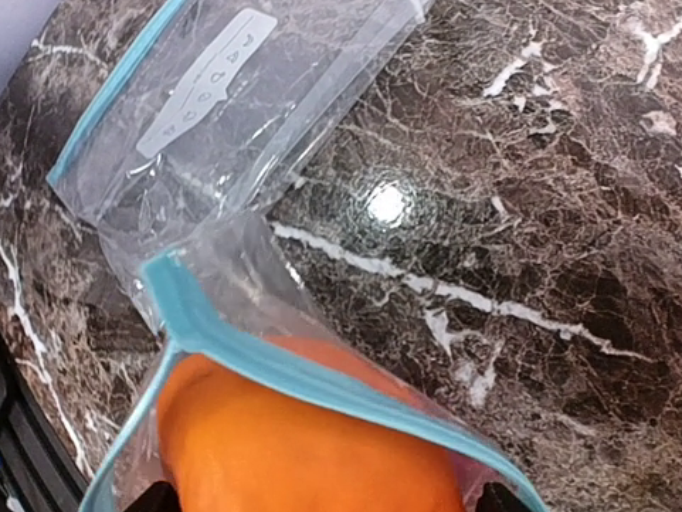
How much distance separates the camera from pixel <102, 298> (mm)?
About 264 mm.
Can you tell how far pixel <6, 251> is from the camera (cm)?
I'd estimate 31.8 cm.
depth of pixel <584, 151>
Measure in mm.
That's 182 mm.
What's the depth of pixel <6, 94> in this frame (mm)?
377 mm, roughly.
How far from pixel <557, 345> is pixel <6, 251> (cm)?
That's roughly 37.6 cm.
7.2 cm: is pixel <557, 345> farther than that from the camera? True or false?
true
